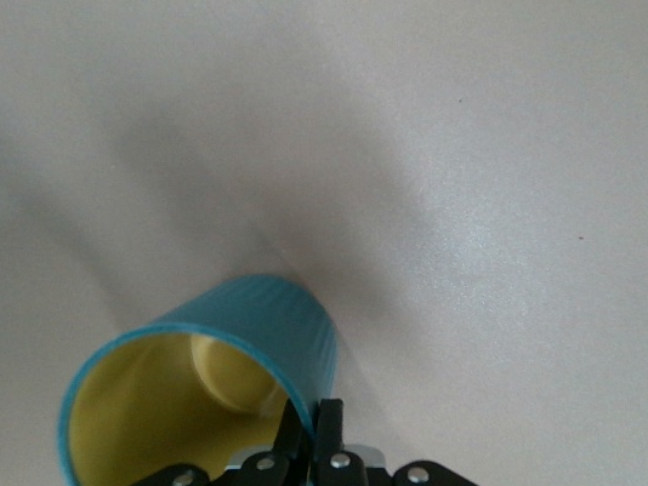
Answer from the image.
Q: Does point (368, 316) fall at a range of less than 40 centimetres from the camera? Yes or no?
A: Yes
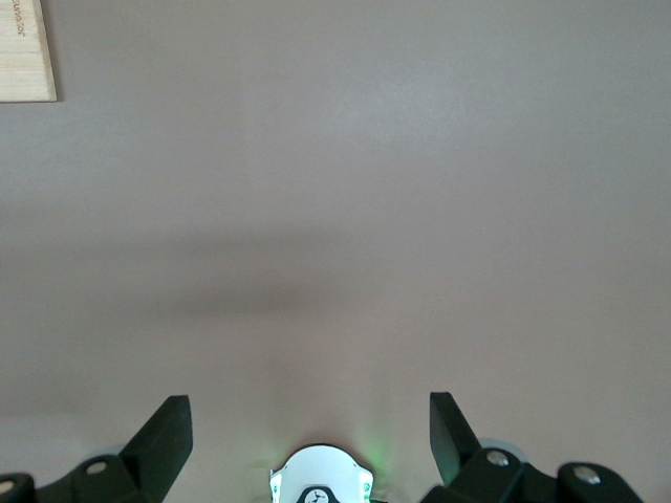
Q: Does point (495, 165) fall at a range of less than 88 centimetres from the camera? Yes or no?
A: Yes
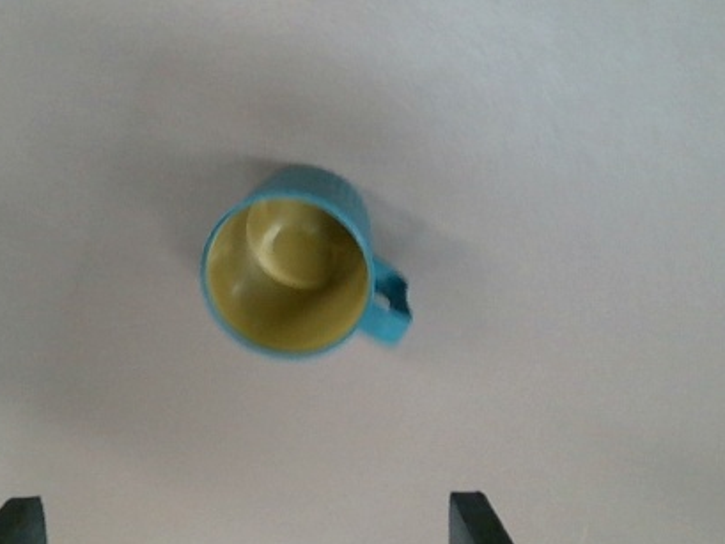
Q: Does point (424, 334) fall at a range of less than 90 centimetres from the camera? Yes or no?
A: Yes
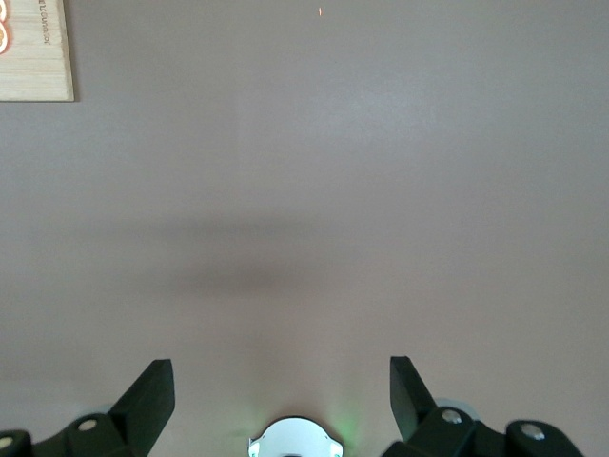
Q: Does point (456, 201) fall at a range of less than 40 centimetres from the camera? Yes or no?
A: No
